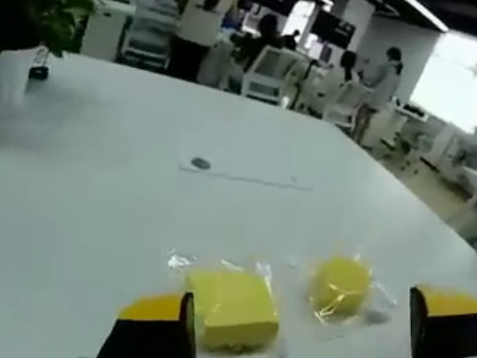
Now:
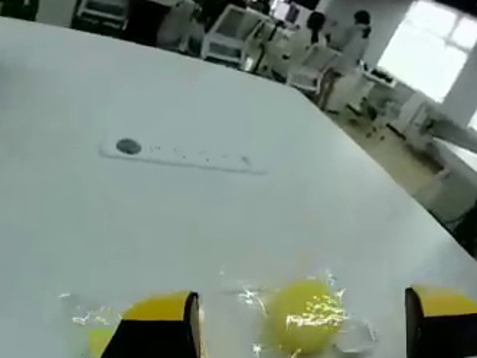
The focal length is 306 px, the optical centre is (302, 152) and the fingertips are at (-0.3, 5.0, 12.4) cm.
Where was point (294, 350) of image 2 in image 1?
[335, 306]
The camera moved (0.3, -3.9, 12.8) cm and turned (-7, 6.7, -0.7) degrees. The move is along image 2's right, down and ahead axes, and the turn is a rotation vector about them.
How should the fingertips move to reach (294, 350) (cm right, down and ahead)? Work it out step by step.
In image 1: (335, 306)
Lens distortion: too large to triangulate
Estimated depth ≈ 25.7 cm
Right of the camera ≈ -0.8 cm
Down from the camera ≈ 19.6 cm
Offset = (right, down, depth) − fingertips = (-0.8, 19.6, 25.7) − (-0.3, 5.0, 12.4) = (-0.5, 14.6, 13.3) cm
Is that point where the fingertips would close? no
